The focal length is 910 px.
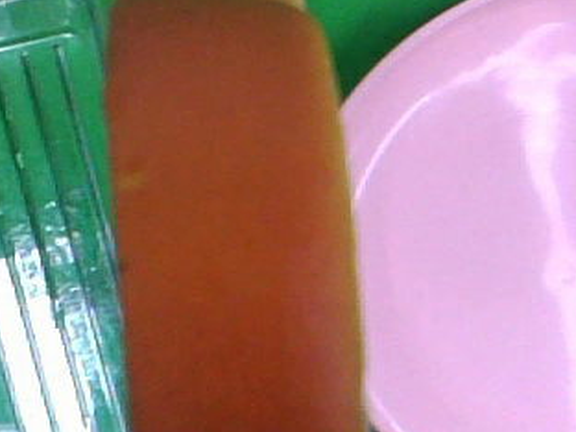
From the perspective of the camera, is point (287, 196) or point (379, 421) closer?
point (287, 196)

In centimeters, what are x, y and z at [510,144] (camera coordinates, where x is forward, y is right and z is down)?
(32.7, 7.8, -2.5)

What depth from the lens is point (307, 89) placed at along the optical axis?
0.07 m

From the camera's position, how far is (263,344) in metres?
0.07

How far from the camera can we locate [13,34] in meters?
0.30

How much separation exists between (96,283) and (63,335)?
0.02m

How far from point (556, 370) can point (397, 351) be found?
61 mm

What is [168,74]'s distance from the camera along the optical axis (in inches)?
2.74

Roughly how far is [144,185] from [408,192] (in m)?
0.26

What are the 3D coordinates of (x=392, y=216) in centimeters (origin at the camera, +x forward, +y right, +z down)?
(32.0, 3.6, 0.0)

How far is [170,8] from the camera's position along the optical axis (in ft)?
0.24

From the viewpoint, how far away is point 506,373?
0.33 meters

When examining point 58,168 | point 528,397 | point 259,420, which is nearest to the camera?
point 259,420

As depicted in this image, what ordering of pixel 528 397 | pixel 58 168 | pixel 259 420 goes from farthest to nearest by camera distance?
pixel 528 397 > pixel 58 168 > pixel 259 420

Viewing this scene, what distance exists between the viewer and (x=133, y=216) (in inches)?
2.61

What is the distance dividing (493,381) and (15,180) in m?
0.18

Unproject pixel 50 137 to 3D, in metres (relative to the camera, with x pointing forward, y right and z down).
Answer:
(0.309, -0.081, -0.027)

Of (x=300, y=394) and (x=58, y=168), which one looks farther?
(x=58, y=168)

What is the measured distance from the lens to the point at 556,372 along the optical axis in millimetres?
338

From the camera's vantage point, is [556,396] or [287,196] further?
[556,396]

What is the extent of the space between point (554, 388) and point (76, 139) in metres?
0.19

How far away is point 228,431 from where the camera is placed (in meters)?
0.07

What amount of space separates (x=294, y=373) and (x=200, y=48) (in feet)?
0.09
